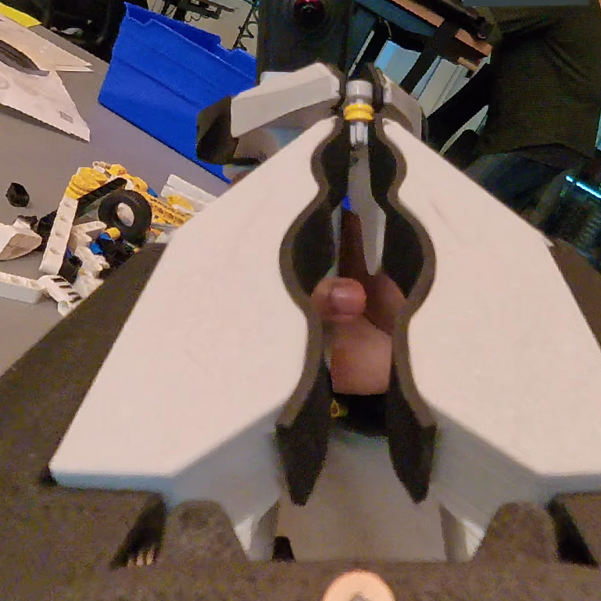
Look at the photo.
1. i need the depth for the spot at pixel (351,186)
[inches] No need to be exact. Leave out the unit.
7
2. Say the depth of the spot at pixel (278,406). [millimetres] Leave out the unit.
75
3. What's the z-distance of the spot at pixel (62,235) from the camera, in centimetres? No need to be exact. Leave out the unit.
34
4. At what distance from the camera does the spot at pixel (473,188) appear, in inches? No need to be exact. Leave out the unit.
4
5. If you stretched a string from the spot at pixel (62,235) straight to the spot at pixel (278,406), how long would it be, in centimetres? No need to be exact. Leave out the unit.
29
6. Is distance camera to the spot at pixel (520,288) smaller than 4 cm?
no
